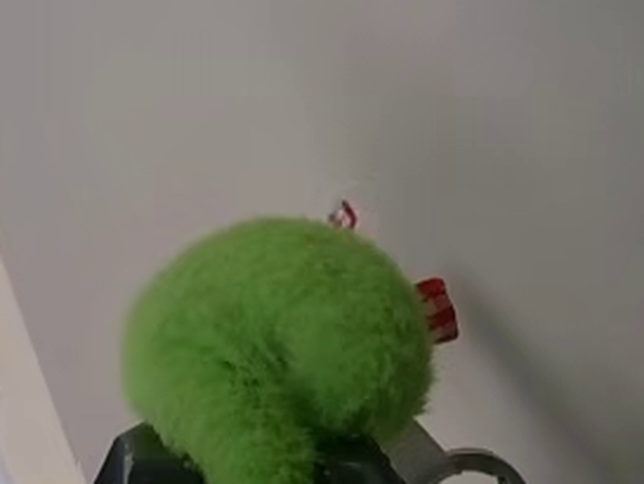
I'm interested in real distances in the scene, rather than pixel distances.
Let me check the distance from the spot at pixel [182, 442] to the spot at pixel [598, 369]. Approximately 8.8 cm.
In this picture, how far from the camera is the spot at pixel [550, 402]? Roughly 15.9 cm.
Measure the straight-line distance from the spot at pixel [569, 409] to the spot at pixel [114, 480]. The distance is about 9.8 cm.
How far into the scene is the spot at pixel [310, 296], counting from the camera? Looks like 8.7 cm.
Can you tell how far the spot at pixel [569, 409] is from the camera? Approximately 15.5 cm.
